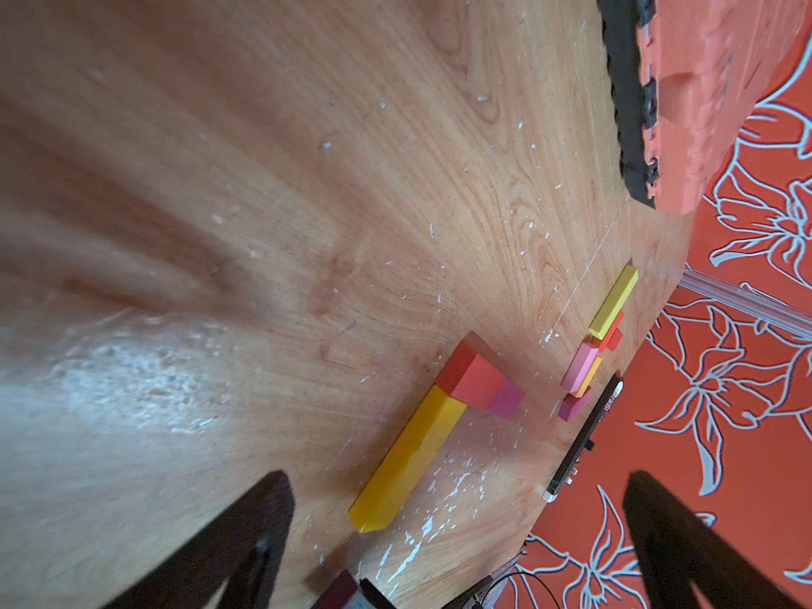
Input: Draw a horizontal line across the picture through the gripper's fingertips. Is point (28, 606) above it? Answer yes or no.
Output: no
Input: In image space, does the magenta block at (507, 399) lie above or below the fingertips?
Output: above
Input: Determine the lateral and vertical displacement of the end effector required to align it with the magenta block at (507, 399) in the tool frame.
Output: right by 4.2 centimeters; down by 10.8 centimeters
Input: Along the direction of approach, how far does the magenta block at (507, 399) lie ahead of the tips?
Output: 14.9 centimeters
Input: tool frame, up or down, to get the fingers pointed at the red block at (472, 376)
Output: down
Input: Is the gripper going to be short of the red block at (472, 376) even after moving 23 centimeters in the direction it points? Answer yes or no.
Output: no
